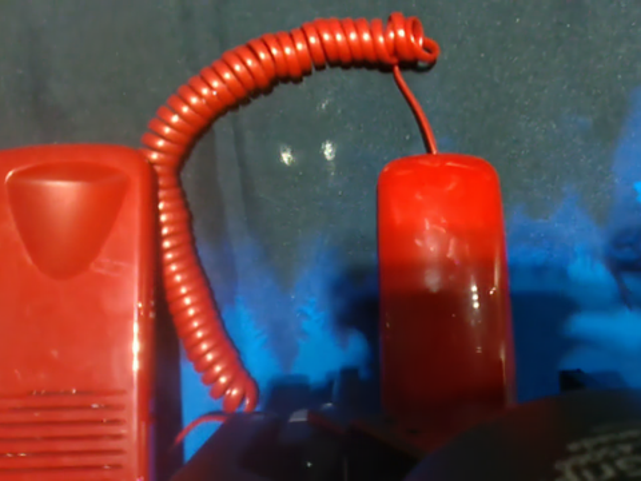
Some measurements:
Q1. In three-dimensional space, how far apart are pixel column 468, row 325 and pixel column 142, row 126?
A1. 14 centimeters

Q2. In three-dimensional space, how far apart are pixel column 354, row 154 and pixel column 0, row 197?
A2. 13 centimeters

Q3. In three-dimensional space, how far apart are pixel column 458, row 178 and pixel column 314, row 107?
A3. 6 centimeters

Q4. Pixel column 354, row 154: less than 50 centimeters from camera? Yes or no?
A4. yes

